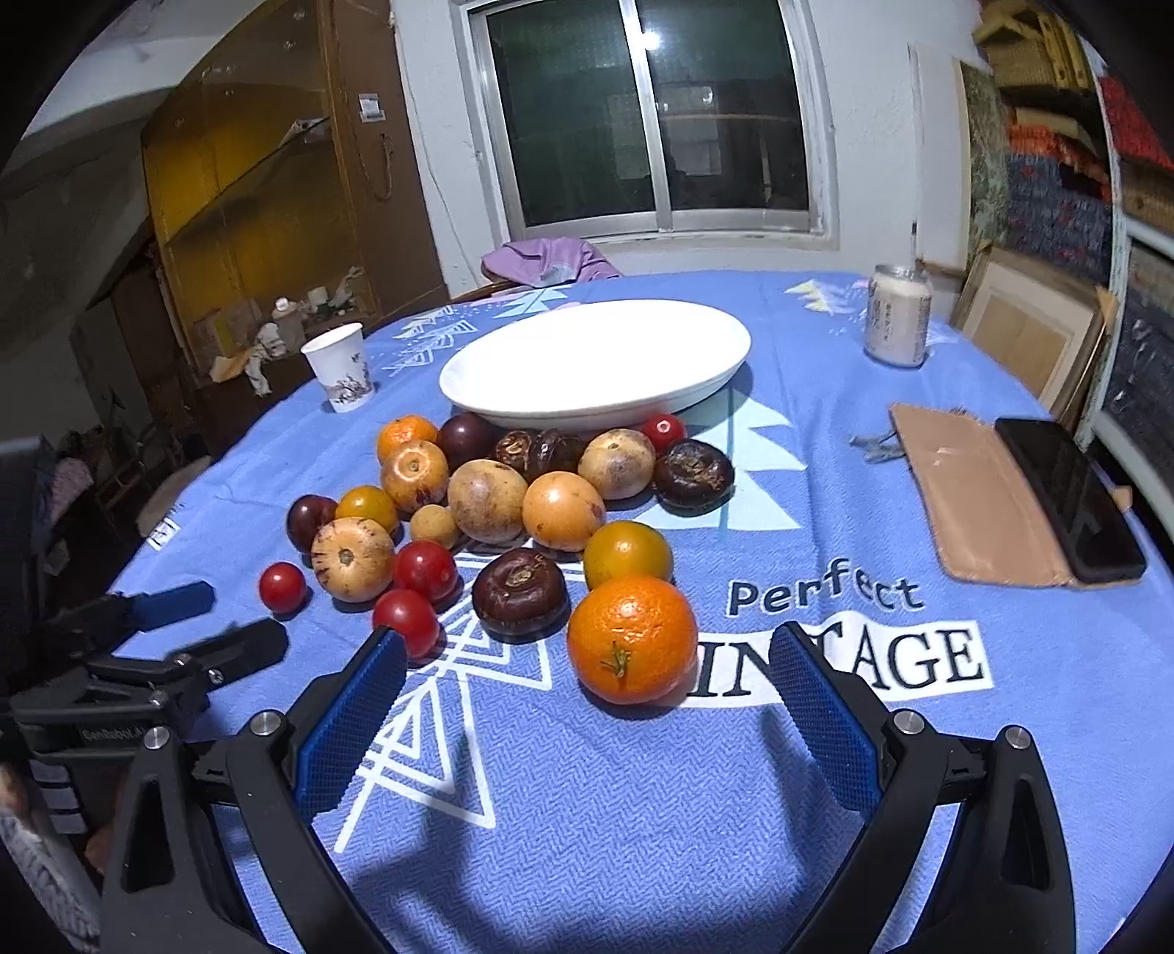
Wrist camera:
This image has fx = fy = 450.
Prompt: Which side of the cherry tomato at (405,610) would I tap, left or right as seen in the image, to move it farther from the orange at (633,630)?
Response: right

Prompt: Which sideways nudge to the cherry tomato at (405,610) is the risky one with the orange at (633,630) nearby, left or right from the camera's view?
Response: right

